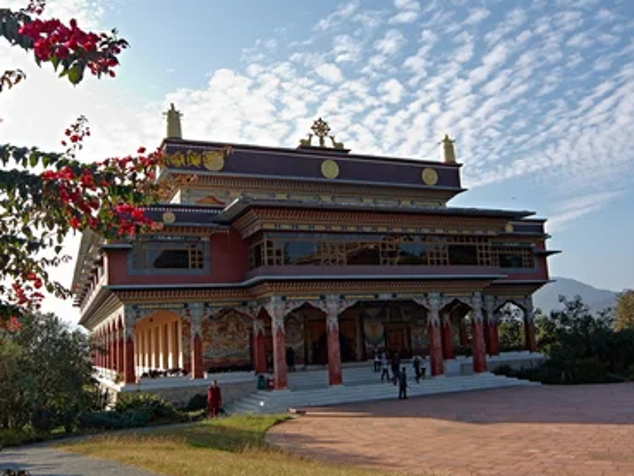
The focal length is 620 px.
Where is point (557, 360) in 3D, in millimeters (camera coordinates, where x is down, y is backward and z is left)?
(5518, -27953, -10829)

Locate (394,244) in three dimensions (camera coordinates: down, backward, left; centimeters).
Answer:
(30, -2508, -311)

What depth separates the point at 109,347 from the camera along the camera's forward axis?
31.5 meters

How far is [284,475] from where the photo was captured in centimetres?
759

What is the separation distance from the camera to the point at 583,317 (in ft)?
100

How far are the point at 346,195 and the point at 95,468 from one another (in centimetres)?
2170

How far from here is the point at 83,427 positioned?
59.5 ft

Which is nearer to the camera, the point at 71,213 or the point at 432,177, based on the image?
the point at 71,213

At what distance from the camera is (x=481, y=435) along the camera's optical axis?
12.7 m

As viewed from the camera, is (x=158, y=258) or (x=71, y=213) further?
(x=158, y=258)

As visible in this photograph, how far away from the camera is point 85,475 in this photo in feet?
29.2

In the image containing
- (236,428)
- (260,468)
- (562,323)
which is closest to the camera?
(260,468)

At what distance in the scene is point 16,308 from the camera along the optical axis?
5191 millimetres

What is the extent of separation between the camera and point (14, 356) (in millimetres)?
18097

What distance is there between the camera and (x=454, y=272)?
25.7 m

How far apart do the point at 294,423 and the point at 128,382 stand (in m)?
8.03

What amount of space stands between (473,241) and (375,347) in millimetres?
6823

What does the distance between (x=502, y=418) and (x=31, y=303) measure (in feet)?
40.1

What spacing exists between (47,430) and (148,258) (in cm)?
730

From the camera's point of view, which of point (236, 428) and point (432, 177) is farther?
point (432, 177)

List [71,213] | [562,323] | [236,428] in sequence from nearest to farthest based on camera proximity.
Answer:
[71,213]
[236,428]
[562,323]

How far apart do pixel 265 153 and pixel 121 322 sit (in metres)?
10.0

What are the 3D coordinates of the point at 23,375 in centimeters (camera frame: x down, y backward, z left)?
(406, -1786, 867)
